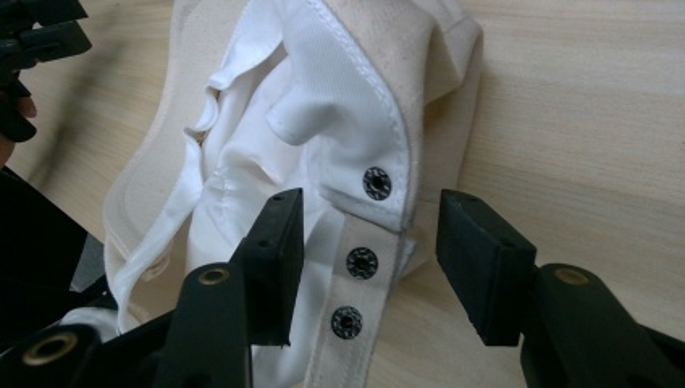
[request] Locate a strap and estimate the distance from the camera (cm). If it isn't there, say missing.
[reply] (x=367, y=235), 9.0 cm
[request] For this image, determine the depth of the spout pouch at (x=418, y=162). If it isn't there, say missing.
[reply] missing
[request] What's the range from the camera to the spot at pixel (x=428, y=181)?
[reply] 13.9 cm
